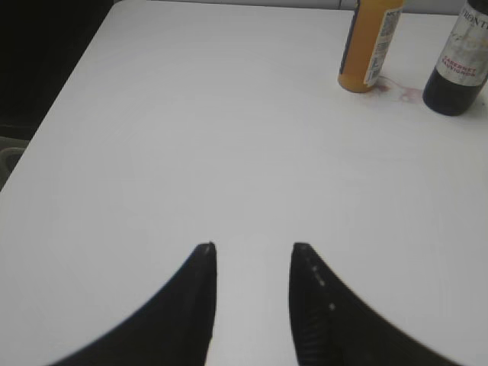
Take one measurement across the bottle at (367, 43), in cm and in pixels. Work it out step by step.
True size ~ 4.9 cm
Edge pixels: (347, 38), (387, 48)
Size in pixels = sqrt((387 - 347)**2 + (48 - 38)**2) = 41 px
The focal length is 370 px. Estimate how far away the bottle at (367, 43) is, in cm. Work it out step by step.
Distance = focal length * true size / size in pixels = 370 * 4.9 / 41 = 44.2 cm
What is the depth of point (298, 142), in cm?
45.7
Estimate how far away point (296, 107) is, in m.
0.497
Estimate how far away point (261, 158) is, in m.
0.441
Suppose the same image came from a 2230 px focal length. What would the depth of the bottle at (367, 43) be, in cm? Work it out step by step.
Distance = focal length * true size / size in pixels = 2230 * 4.9 / 41 = 266.5 cm
